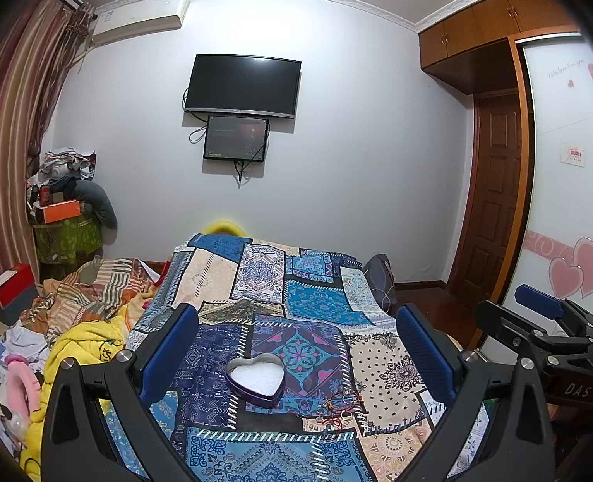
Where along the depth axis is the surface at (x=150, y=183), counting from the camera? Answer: It's about 140.4 centimeters away.
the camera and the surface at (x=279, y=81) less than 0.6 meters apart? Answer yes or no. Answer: no
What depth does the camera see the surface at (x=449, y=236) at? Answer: About 201.2 centimeters from the camera.
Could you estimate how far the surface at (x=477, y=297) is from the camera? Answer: Maybe 162.3 centimeters.
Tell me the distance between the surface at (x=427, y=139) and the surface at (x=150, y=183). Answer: Estimated: 220.8 centimeters.
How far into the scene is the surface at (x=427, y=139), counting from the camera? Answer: The surface at (x=427, y=139) sits about 168.2 centimeters away.
